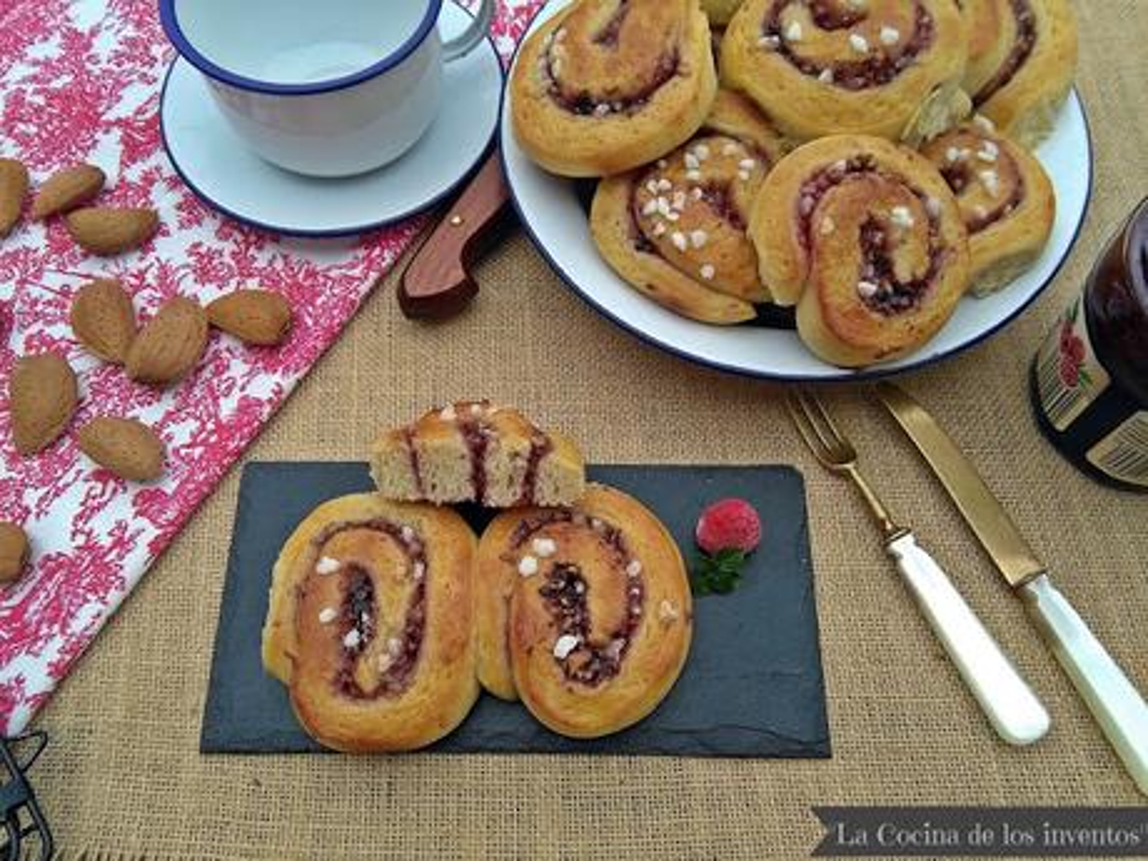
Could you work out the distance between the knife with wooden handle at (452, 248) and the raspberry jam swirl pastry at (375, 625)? 0.169 m
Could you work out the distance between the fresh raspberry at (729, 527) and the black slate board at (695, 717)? 0.068 m
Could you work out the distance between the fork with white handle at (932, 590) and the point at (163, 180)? 0.350 m
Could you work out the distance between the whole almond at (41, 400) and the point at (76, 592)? 0.077 m
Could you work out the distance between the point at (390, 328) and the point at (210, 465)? 0.091 m
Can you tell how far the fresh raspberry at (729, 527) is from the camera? 0.589 m
